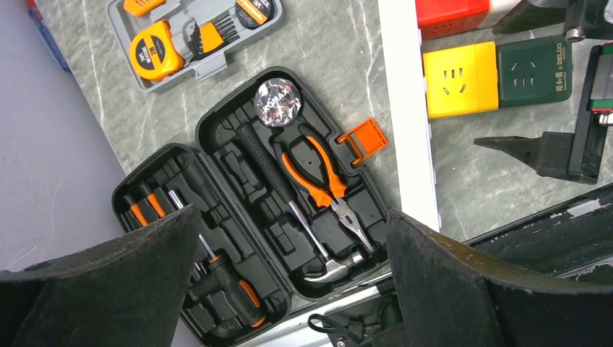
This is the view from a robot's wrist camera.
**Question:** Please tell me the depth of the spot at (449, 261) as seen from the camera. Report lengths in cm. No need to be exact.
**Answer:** Maybe 8 centimeters.

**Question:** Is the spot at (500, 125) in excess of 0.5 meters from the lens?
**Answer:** No

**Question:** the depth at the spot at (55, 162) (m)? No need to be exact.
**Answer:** That's 0.38 meters.

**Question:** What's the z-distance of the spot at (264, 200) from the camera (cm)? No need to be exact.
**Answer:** Approximately 38 centimeters.

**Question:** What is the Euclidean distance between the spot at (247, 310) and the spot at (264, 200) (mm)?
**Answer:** Somewhere around 135 millimeters.

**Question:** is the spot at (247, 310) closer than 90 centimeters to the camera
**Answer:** Yes

